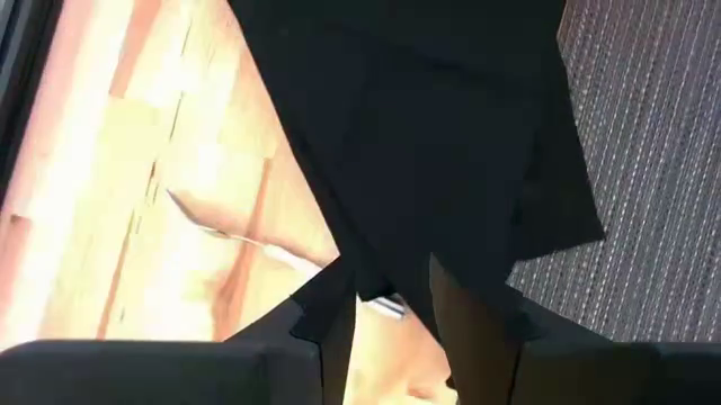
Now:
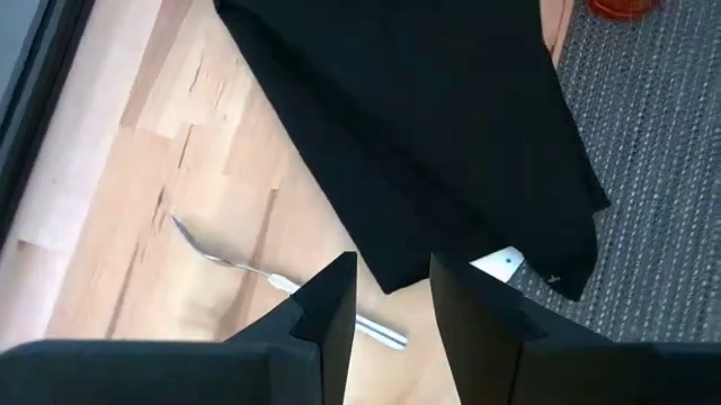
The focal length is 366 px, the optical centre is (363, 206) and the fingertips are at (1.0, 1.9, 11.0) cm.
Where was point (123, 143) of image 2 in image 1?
[112, 113]
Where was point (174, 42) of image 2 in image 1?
[161, 2]
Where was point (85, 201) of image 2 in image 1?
[76, 176]
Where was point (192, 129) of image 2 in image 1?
[182, 97]
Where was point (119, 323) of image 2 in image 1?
[118, 294]
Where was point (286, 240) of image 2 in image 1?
[282, 212]
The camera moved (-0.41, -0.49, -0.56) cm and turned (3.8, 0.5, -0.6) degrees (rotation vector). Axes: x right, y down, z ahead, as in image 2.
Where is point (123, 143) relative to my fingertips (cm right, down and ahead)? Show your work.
Same point in image 1: (112, 113)
Lens distortion: small
With the camera's turn undone = (112, 113) rotated by (-3.8, -0.5, 0.6) degrees = (112, 135)
Parallax in x = 112 - 123 = -11 px
Pixels from centre = 112 - 363 = -251 px
Depth = (focal length * move right - pixels from centre * move ahead) / parallax = (366 * (-0.41) - (-251) * (-0.56)) / (-11) = (-150.06 - 140.56) / (-11) = -290.62 / (-11) = 26.4 cm
Right of the camera: about -17.5 cm
Down from the camera: about -4.6 cm
Offset = (right, down, depth) - fingertips = (-17.5, -4.6, 26.4) - (1.0, 1.9, 11.0) = (-18.5, -6.5, 15.4) cm
Is that point where the fingertips would close? no
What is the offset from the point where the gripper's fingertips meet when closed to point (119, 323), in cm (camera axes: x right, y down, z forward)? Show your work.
Same point in image 1: (118, 294)
Lens distortion: small
With the camera's turn undone = (118, 294) rotated by (-3.8, -0.5, 0.6) degrees = (108, 318)
Parallax in x = 108 - 119 = -11 px
Pixels from centre = 108 - 363 = -255 px
Depth = (focal length * move right - pixels from centre * move ahead) / parallax = (366 * (-0.41) - (-255) * (-0.56)) / (-11) = (-150.06 - 142.8) / (-11) = -292.86 / (-11) = 26.6 cm
Right of the camera: about -17.9 cm
Down from the camera: about 8.6 cm
Offset = (right, down, depth) - fingertips = (-17.9, 8.6, 26.6) - (1.0, 1.9, 11.0) = (-18.9, 6.7, 15.6) cm
Is that point where the fingertips would close? no
